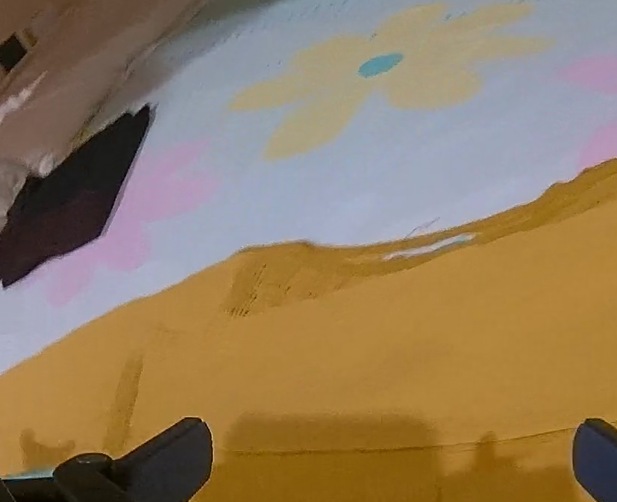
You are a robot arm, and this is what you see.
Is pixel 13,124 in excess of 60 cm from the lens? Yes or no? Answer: yes
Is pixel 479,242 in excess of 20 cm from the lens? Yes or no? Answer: yes
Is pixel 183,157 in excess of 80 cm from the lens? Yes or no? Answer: no
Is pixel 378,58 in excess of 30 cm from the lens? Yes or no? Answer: yes
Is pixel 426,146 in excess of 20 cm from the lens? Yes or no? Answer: yes
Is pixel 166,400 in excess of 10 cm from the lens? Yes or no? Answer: yes
